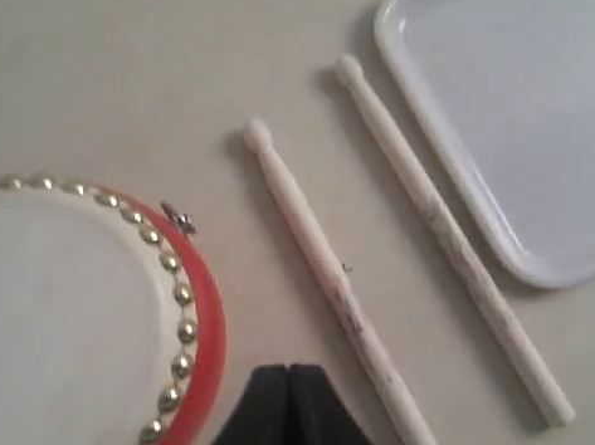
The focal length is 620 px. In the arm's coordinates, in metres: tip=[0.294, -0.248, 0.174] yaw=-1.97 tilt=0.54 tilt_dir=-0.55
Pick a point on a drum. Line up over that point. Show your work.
Drum: at (53, 331)
Where the gripper would land: (251, 376)
Gap right in the picture ≈ -0.070 m
Gap up in the picture ≈ 0.018 m
Picture right, in the arm's axes = (cos(yaw), sin(yaw)) = (cos(-1.97), sin(-1.97)) = (-0.389, -0.921)
Picture up, in the arm's axes = (-sin(yaw), cos(yaw)) = (0.921, -0.389)
Move = gap right × picture right + gap up × picture up = -0.070 × (-0.389, -0.921) + 0.018 × (0.921, -0.389) = (0.044, 0.057) m
Target = tip + move = (0.294, -0.248) + (0.044, 0.057) = (0.338, -0.191) m
Distance to move = √(0.044² + 0.057²) = 0.072 m
Lined up to begin with (within 0.02 m)? 0.072 ≥ 0.02, so no
